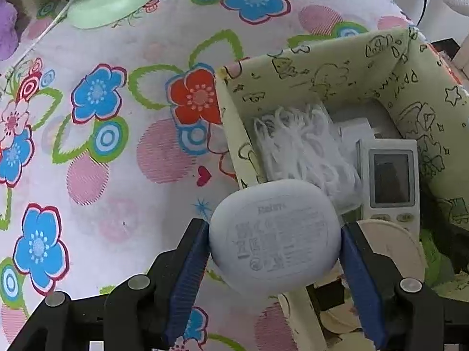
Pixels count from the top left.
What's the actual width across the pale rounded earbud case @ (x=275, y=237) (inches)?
2.1

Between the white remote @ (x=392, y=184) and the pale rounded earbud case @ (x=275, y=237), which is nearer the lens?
pale rounded earbud case

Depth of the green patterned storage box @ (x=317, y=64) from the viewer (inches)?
7.5

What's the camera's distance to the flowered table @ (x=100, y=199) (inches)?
9.4

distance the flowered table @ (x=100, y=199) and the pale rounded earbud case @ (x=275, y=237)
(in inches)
8.2

